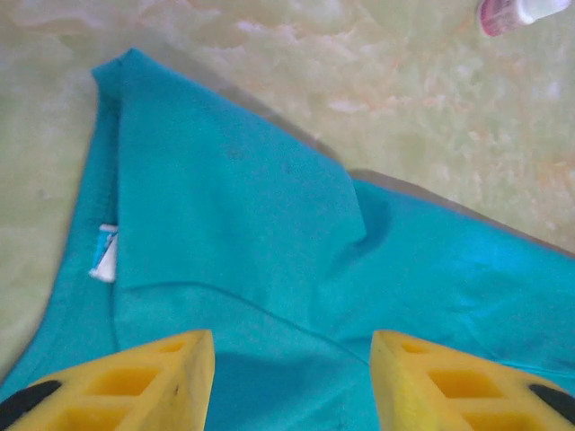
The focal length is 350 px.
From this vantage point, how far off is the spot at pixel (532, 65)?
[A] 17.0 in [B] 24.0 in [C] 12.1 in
C
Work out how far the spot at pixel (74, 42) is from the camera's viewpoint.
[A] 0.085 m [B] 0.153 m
B
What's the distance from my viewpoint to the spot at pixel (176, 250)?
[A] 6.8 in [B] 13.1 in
A
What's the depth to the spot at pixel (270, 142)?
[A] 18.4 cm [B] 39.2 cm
A
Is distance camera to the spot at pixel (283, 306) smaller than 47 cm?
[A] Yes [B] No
A
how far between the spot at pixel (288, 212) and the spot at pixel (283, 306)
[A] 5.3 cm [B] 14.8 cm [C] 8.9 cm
A
